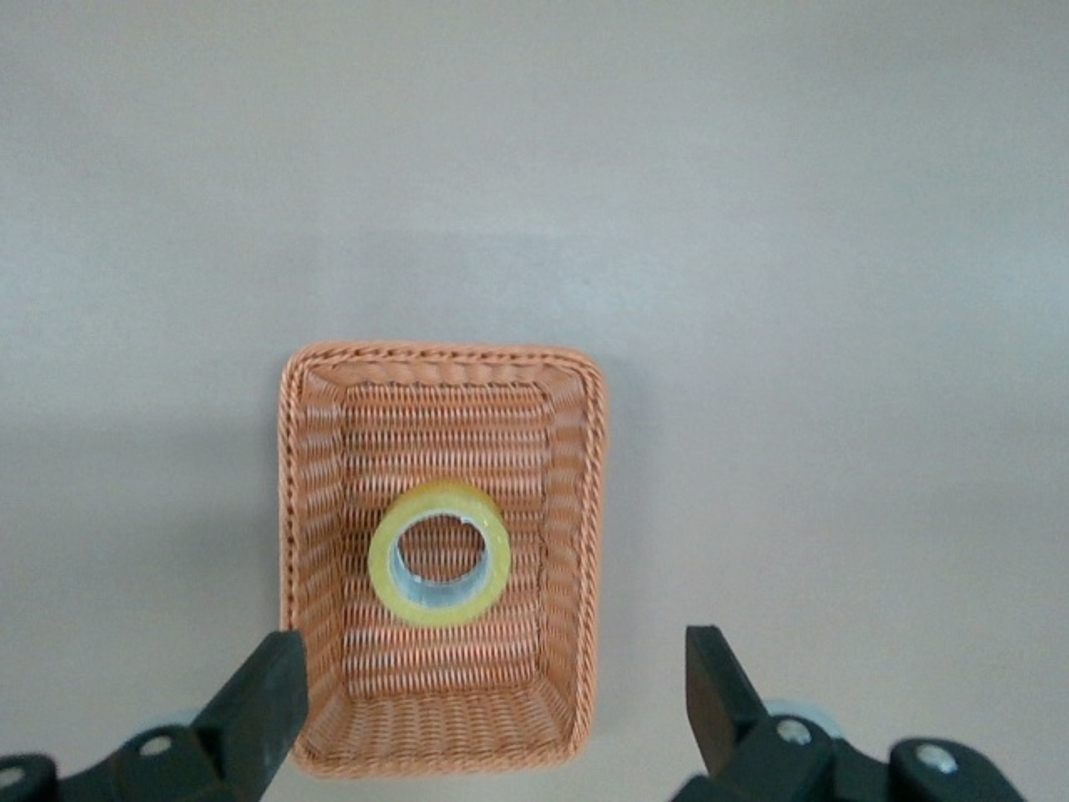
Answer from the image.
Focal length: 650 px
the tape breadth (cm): 10.9
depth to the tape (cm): 52.3
